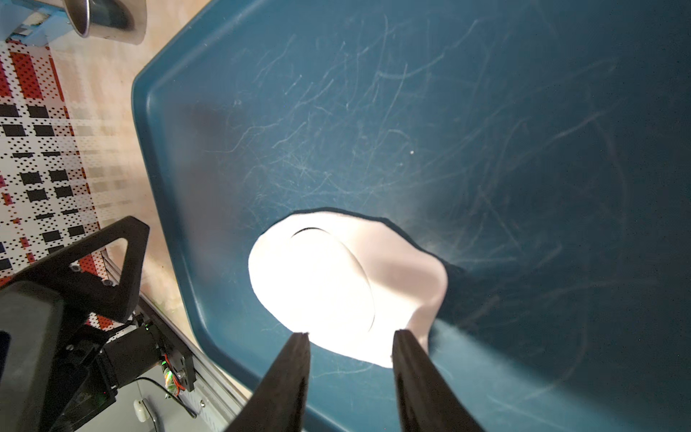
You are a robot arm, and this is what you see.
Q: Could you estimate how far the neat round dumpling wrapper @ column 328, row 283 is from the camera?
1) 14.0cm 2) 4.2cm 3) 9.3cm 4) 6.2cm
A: 1)
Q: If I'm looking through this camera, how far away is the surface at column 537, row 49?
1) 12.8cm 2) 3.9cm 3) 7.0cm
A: 3)
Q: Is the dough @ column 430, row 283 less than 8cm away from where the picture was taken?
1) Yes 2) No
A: 2)
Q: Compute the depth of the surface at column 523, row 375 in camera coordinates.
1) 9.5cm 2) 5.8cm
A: 1)
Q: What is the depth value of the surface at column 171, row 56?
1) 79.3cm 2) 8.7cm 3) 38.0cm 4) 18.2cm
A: 4)
